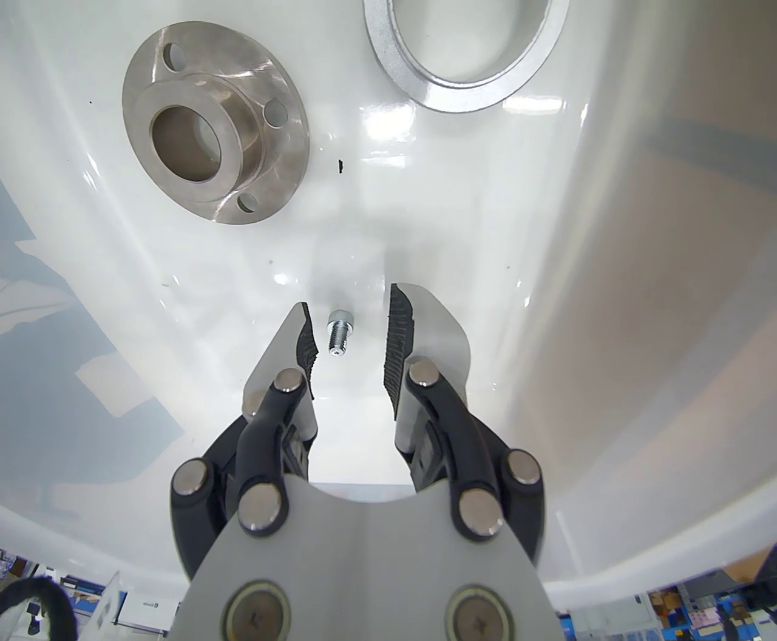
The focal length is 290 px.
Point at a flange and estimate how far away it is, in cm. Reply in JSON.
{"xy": [266, 170], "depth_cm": 9.1}
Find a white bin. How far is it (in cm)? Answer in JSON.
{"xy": [606, 304], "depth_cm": 9.9}
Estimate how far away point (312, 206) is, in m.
0.109
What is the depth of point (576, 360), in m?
0.116
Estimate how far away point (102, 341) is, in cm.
16.1
